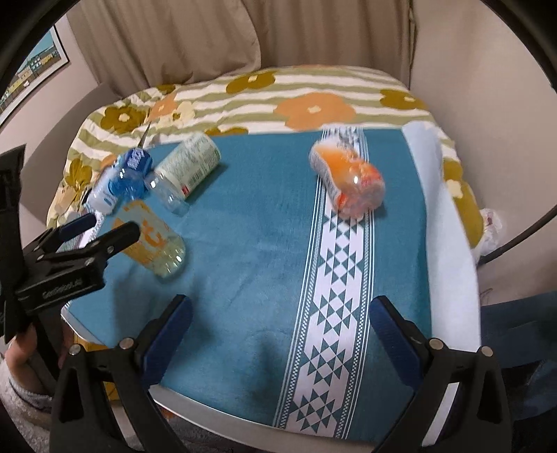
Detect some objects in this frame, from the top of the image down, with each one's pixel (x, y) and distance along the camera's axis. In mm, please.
floral striped bedding: [286, 100], 719 mm
blue labelled water bottle: [134, 166], 289 mm
orange plastic bottle: [354, 186], 190 mm
clear yellow bottle: [158, 248], 206 mm

